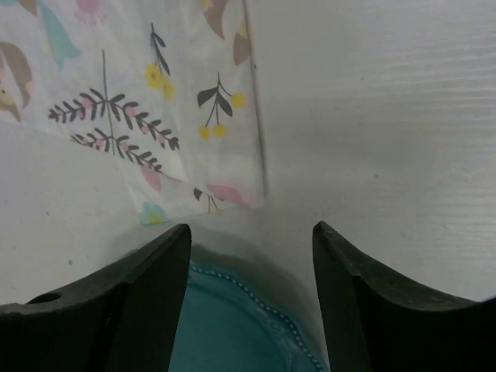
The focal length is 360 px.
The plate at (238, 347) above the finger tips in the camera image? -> no
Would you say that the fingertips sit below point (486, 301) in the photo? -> no
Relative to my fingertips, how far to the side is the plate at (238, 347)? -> left by 0.5 in
